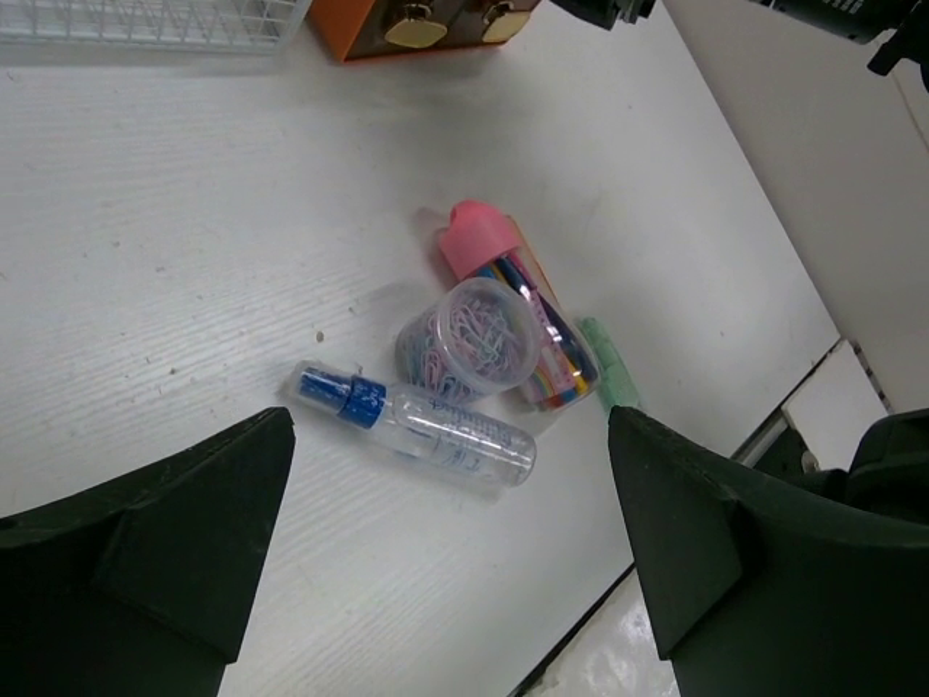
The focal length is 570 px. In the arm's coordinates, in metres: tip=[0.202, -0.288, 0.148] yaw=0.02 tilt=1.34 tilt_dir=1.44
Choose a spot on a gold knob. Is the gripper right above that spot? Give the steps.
Gold knob: at (501, 32)
Spot straight below the gripper: (289, 496)
Offset right in the image ≈ 0.096 m
Offset up in the image ≈ 0.325 m
Image right, in the arm's axes = (cos(yaw), sin(yaw)) = (cos(0.02), sin(0.02)) = (1.000, 0.020)
Image up, in the arm's axes = (-sin(yaw), cos(yaw)) = (-0.020, 1.000)
Move = offset right * image right + offset up * image up = 0.096 * (1.000, 0.020) + 0.325 * (-0.020, 1.000) = (0.089, 0.327) m
New position = tip + move = (0.202, -0.288) + (0.089, 0.327) = (0.291, 0.039) m
Length of the move = sqrt(0.089^2 + 0.327^2) = 0.339 m
Lined up (within 0.02 m)? 0.339 >= 0.02, so no
